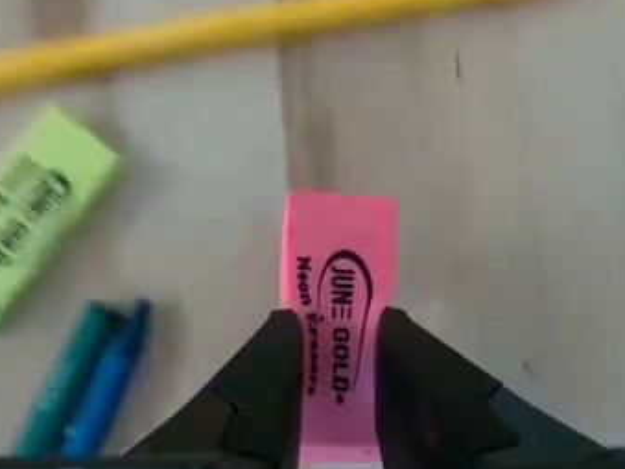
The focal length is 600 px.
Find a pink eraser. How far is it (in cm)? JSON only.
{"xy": [341, 226], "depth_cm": 10.1}
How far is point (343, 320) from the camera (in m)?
0.10
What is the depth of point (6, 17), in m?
0.13
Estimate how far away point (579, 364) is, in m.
0.14
